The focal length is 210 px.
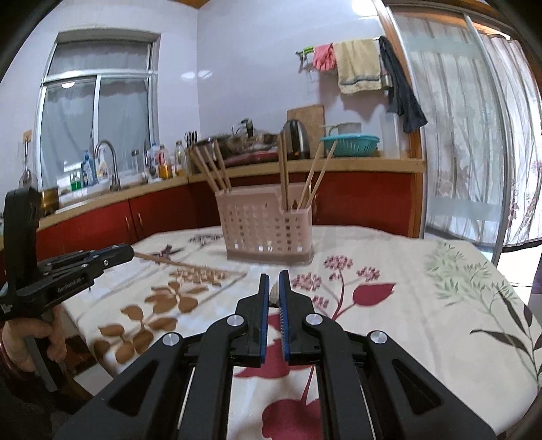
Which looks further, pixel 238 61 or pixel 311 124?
pixel 238 61

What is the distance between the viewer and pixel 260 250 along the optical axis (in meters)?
0.40

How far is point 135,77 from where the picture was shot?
3.776 feet

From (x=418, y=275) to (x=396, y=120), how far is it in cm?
76.3

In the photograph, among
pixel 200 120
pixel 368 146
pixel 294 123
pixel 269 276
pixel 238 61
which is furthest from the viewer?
pixel 200 120

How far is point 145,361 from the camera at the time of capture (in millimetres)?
51

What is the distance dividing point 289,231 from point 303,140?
30.11 inches

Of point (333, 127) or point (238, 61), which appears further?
point (238, 61)

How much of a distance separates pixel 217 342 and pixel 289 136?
104.6cm

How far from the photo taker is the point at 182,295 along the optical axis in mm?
315

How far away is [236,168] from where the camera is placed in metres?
0.85

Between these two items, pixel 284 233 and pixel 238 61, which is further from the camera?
pixel 238 61

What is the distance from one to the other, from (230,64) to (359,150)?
1.34m

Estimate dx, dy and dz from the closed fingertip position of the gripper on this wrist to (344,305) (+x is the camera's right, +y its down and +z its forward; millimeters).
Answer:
(96, 69, 128)

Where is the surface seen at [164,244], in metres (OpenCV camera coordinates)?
(-0.333, 0.050, 0.574)

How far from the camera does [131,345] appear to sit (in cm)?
19.6

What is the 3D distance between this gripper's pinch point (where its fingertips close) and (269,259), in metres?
0.27

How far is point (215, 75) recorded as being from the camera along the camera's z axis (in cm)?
141.4

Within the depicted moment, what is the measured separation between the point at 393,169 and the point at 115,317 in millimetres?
741

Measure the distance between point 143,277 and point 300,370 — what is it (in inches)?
14.85

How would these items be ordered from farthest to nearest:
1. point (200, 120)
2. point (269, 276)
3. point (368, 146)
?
point (200, 120)
point (368, 146)
point (269, 276)

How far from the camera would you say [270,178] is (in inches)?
30.97

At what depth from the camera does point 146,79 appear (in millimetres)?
1270

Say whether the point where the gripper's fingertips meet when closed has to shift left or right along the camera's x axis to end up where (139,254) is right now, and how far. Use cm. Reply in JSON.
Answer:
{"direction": "left", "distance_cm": 16.0}

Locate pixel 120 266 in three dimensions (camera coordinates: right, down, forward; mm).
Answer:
(-410, 103, 441)

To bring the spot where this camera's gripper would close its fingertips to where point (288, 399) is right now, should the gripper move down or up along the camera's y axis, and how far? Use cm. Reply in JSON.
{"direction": "down", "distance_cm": 11.7}

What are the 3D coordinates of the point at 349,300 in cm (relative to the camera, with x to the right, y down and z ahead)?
(10.8, 10.1, 26.6)
